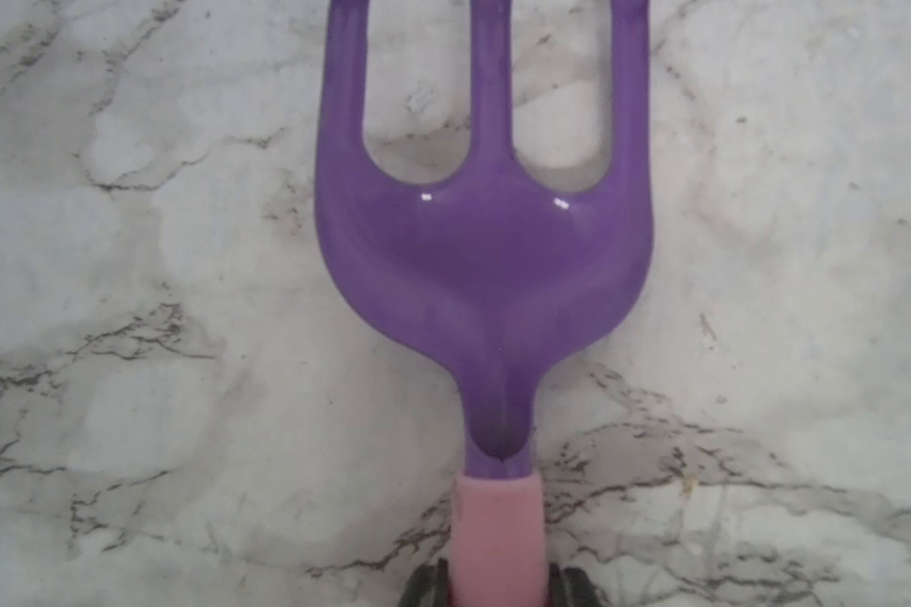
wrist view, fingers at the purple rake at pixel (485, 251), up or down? It has to go up to point at the purple rake at pixel (485, 251).
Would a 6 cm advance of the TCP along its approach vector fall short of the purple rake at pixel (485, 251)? no
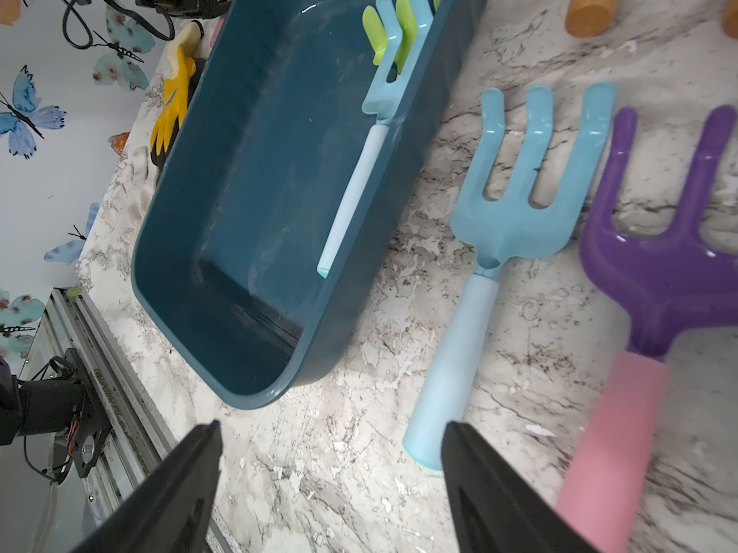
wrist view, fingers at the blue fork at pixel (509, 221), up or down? It has to go up to point at the blue fork at pixel (509, 221).
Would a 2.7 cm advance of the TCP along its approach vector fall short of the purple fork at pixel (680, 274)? yes
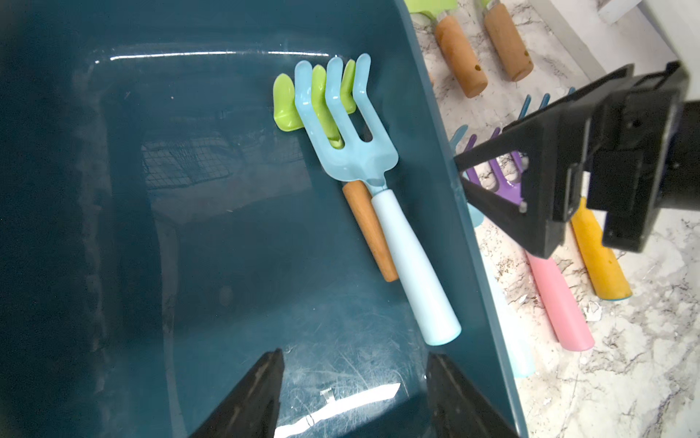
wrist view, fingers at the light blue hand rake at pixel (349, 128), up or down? It has to go up to point at the light blue hand rake at pixel (349, 128).
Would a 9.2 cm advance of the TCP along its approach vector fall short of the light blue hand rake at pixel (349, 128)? yes
